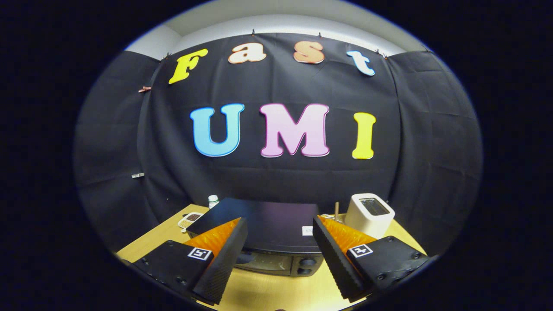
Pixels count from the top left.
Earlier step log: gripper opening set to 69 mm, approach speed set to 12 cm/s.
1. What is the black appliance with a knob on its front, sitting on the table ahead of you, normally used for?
Heating or cooking food
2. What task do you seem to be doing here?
You seem to be approaching the black appliance on the table with your gripper open, perhaps to operate it, though the exact task isn't clear.
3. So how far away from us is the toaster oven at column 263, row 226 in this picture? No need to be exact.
The toaster oven at column 263, row 226 sits about 12 inches away.
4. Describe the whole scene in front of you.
Your two gripper fingers, black with orange parts and square markers, reach over a light wooden table holding a dark appliance with a knob and a white container. Behind the table hangs a black cloth with big colourful letters on it. The view is round and surrounded by black, as from a fisheye lens.
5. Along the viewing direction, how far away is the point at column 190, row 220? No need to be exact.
I'd say 20 inches.
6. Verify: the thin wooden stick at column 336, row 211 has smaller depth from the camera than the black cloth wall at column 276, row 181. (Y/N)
Y.
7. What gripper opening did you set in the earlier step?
The gripper opening was set to 69 mm.
